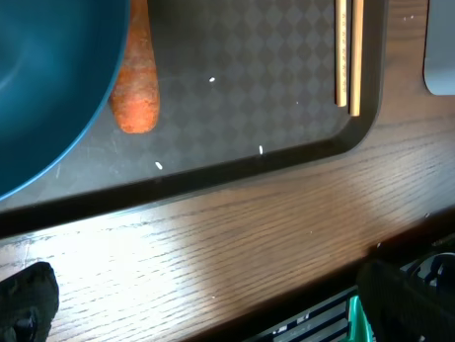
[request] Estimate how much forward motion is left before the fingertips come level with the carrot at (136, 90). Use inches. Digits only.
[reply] 4
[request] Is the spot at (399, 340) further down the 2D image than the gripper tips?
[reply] yes
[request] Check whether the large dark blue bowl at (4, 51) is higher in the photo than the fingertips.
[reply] yes
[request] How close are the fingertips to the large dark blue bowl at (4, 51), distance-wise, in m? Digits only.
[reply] 0.16
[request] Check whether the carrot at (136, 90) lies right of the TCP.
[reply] no
